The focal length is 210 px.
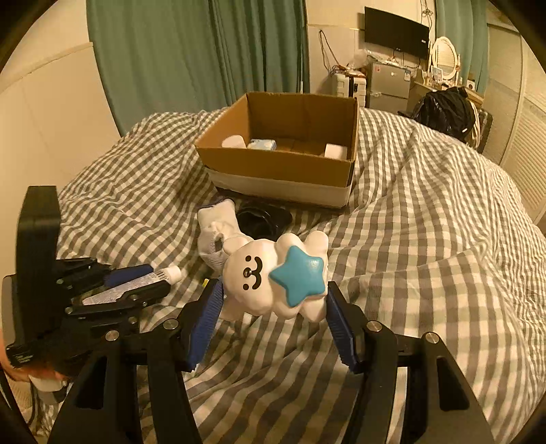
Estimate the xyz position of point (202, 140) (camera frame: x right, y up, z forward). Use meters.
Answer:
(-0.105, 0.133, 0.286)

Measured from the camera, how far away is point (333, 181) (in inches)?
9.83

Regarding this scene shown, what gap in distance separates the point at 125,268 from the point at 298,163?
0.226 metres

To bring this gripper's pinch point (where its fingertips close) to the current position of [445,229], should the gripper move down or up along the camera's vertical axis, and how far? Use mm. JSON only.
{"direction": "up", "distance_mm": 36}

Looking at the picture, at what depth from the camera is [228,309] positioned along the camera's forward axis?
0.115 meters

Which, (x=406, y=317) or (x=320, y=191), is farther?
(x=320, y=191)

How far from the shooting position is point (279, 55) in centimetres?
165.7

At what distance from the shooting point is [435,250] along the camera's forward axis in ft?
0.482

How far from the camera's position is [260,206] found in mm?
277

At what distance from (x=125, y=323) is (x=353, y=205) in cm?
30.6

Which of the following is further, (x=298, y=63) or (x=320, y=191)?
(x=298, y=63)

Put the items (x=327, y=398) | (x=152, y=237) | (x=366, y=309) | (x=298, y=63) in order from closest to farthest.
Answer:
(x=327, y=398)
(x=366, y=309)
(x=152, y=237)
(x=298, y=63)

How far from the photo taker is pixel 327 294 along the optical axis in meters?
0.100

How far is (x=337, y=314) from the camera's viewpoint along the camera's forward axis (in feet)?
0.278

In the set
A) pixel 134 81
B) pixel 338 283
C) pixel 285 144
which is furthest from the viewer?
pixel 134 81

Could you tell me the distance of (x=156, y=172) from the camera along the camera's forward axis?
34.9cm

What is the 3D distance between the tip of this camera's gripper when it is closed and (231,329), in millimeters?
119

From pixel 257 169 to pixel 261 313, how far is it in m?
0.207

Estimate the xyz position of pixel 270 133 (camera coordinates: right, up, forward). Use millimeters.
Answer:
(-5, 207, 423)

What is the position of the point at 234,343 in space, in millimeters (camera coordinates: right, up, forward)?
(-39, -117, 191)

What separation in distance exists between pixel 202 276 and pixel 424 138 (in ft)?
1.711

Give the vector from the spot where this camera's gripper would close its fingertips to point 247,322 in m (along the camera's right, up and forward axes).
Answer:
(-0.028, -0.064, 0.081)

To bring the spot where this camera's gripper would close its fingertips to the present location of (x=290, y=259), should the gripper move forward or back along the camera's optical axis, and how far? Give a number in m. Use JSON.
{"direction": "back", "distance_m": 0.026}

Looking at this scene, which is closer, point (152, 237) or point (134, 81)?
point (152, 237)

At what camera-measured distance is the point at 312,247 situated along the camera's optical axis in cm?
11.2

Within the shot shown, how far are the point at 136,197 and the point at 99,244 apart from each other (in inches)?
4.31

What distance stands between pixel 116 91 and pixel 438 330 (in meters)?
1.214
